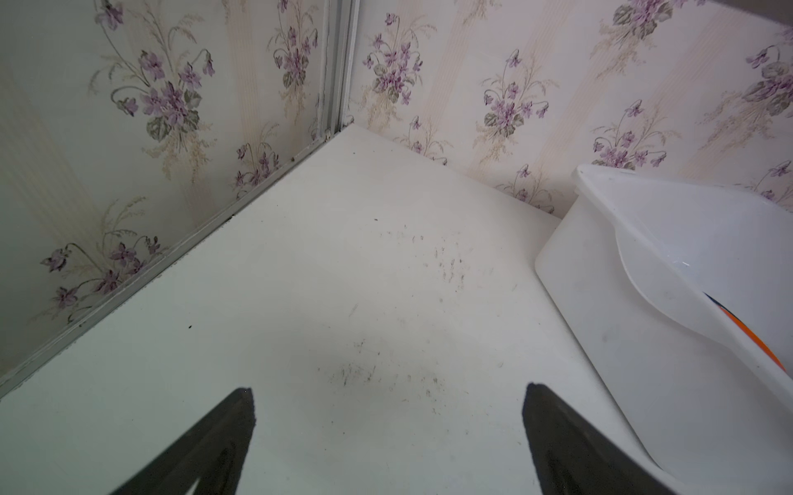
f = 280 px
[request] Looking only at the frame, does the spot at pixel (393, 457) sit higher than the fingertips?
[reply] no
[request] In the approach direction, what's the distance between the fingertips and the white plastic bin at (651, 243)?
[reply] ~16.9 cm
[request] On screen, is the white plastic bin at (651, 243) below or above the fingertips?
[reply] above
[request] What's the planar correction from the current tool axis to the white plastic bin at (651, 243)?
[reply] 24.6 cm to the right, then 2.8 cm down
